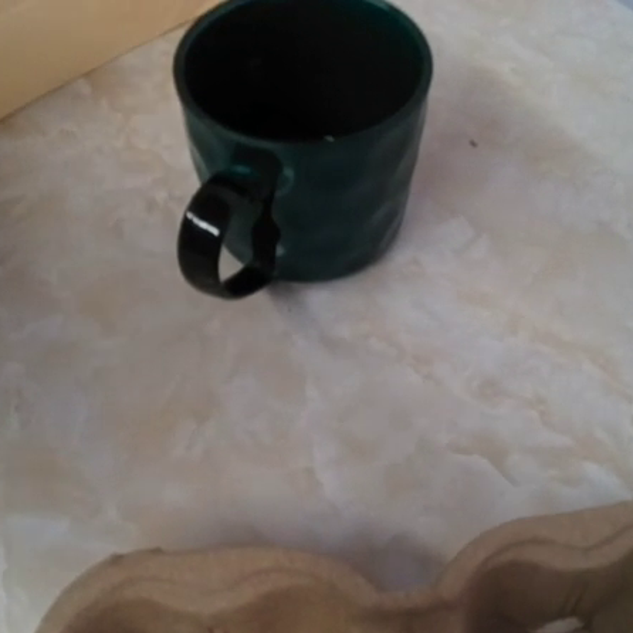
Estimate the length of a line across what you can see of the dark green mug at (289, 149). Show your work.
True span ≈ 7.8 cm
Edge pixels: (190, 149), (417, 149)
Span in the image = 417 - 190 = 227 px
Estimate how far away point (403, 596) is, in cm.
19.3
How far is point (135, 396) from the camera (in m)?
0.271
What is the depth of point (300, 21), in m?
0.266
